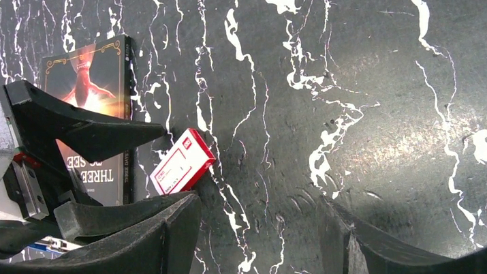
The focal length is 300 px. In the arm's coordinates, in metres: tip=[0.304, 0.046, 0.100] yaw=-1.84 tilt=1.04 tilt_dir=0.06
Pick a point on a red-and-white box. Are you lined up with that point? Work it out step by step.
Red-and-white box: pixel (188, 160)
Going straight down, the gripper lands at: (317, 197)
Gap right in the picture ~ -0.120 m
Gap up in the picture ~ 0.033 m
Picture right, in the arm's axes = (cos(yaw), sin(yaw)) = (cos(-1.84), sin(-1.84)) = (-0.266, -0.964)
Picture up, in the arm's axes = (-sin(yaw), cos(yaw)) = (0.964, -0.266)
Move = gap right * picture right + gap up * picture up = -0.120 * (-0.266, -0.964) + 0.033 * (0.964, -0.266) = (0.064, 0.107) m
Target = tip + move = (0.304, 0.046) + (0.064, 0.107) = (0.368, 0.153) m
Distance to move = sqrt(0.064**2 + 0.107**2) = 0.125 m
Lined up (within 0.02 m)? 0.125 >= 0.02, so no
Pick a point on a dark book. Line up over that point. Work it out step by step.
Dark book: pixel (84, 74)
Going straight down, the gripper lands at: (317, 197)
Gap right in the picture ~ -0.288 m
Gap up in the picture ~ 0.148 m
Picture right, in the arm's axes = (cos(yaw), sin(yaw)) = (cos(-1.84), sin(-1.84)) = (-0.266, -0.964)
Picture up, in the arm's axes = (-sin(yaw), cos(yaw)) = (0.964, -0.266)
Move = gap right * picture right + gap up * picture up = -0.288 * (-0.266, -0.964) + 0.148 * (0.964, -0.266) = (0.219, 0.238) m
Target = tip + move = (0.304, 0.046) + (0.219, 0.238) = (0.523, 0.284) m
Distance to move = sqrt(0.219**2 + 0.238**2) = 0.323 m
Lined up before the move (within 0.02 m)? 0.323 >= 0.02, so no
